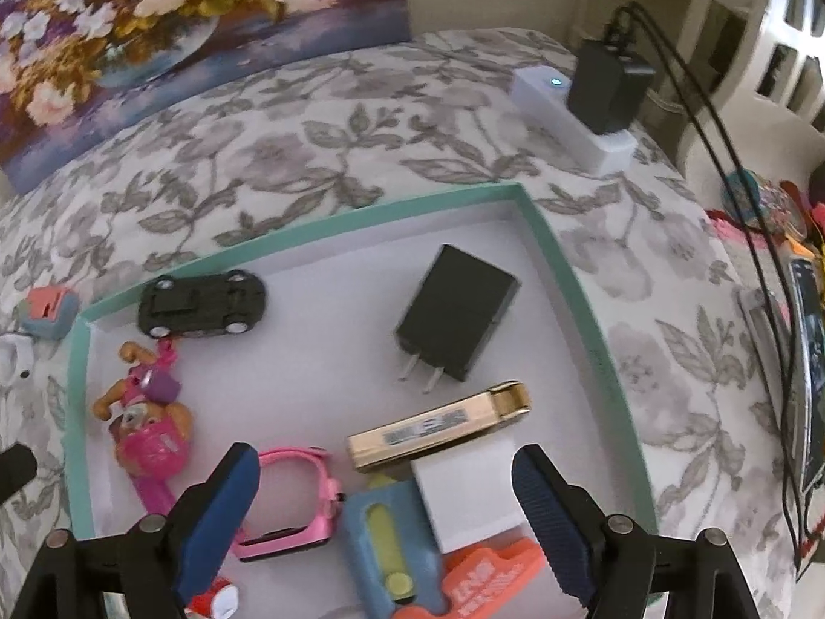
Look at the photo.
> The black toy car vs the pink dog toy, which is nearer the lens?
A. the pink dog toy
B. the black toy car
A. the pink dog toy
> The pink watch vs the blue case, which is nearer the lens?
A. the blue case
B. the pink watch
A. the blue case
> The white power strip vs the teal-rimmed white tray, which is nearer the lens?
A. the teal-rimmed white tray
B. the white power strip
A. the teal-rimmed white tray
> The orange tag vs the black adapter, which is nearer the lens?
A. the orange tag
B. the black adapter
A. the orange tag
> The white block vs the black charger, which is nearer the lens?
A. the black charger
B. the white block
B. the white block
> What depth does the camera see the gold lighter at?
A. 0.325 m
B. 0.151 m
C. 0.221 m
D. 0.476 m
B. 0.151 m
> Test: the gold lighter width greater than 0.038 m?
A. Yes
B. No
B. No
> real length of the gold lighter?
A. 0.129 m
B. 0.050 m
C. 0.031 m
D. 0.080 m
D. 0.080 m
